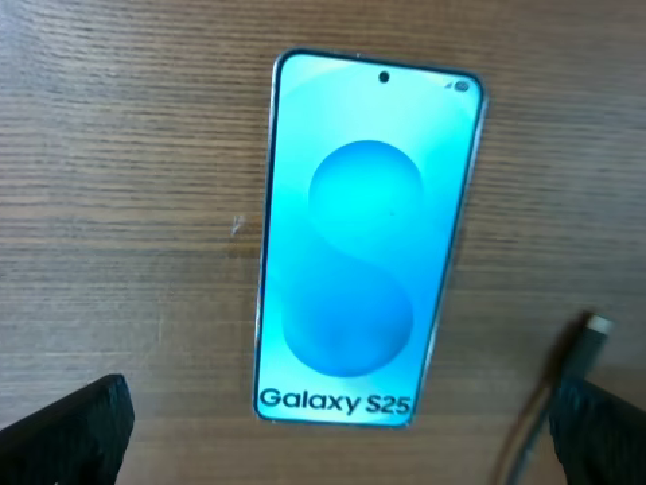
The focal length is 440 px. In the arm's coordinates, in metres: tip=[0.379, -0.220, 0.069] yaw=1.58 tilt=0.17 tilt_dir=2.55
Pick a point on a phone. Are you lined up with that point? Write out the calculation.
Phone: pixel (377, 120)
Where the gripper would land: (326, 274)
Gap right in the picture ≈ 0.017 m
Gap up in the picture ≈ 0.056 m
Picture right, in the arm's axes = (cos(yaw), sin(yaw)) = (cos(1.58), sin(1.58)) = (-0.009, 1.000)
Picture up, in the arm's axes = (-sin(yaw), cos(yaw)) = (-1.000, -0.009)
Move = gap right × picture right + gap up × picture up = 0.017 × (-0.009, 1.000) + 0.056 × (-1.000, -0.009) = (-0.056, 0.016) m
New position = tip + move = (0.379, -0.220) + (-0.056, 0.016) = (0.323, -0.204) m
Distance to move = √((-0.056)² + 0.016²) = 0.058 m
Lined up (within 0.02 m)? 0.058 ≥ 0.02, so no
